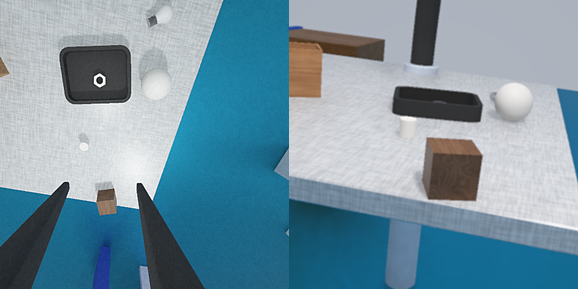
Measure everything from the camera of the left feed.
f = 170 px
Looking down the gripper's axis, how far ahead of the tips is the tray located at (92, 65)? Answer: 30.1 centimeters
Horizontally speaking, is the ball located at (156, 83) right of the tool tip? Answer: yes
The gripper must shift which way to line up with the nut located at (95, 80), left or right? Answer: left
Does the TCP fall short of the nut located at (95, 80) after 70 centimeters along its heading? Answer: no
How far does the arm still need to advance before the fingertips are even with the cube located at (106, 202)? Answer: 26.6 centimeters
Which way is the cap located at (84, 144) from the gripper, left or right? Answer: left
